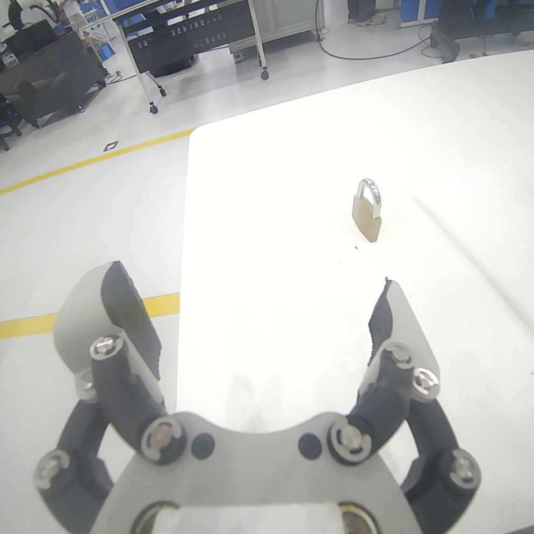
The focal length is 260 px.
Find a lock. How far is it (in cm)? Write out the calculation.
Position in the image: (368, 211)
Edges: (365, 178), (367, 239)
Apparent span = sqrt((367 - 365)**2 + (239 - 178)**2) = 61 px
Physical span ~ 6.4 cm
Depth = focal length * physical span / apparent span = 260 * 6.4 / 61 = 27.3 cm
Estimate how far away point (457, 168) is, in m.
0.306
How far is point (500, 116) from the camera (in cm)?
34.1
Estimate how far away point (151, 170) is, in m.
1.925
